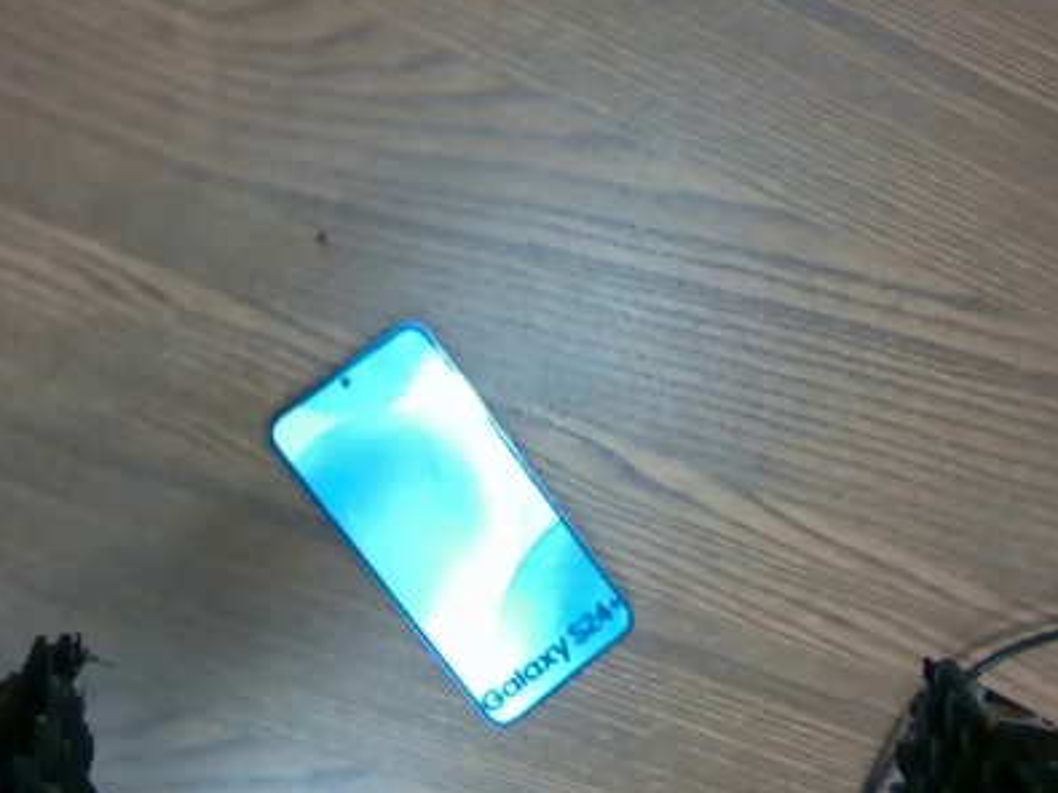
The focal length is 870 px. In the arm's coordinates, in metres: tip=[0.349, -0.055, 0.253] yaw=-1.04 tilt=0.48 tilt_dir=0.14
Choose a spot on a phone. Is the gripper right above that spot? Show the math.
Phone: pixel (403, 456)
Where the gripper would land: (380, 483)
Gap right in the picture ≈ 0.009 m
Gap up in the picture ≈ 0.011 m
Picture right, in the arm's axes = (cos(yaw), sin(yaw)) = (cos(-1.04), sin(-1.04)) = (0.506, -0.862)
Picture up, in the arm's axes = (-sin(yaw), cos(yaw)) = (0.862, 0.506)
Move = gap right × picture right + gap up × picture up = 0.009 × (0.506, -0.862) + 0.011 × (0.862, 0.506) = (0.014, -0.002) m
Goal = tip + move = (0.349, -0.055) + (0.014, -0.002) = (0.363, -0.057) m
Length of the move = √(0.014² + (-0.002)²) = 0.014 m
Lined up (within 0.02 m)? 0.014 < 0.02, so yes
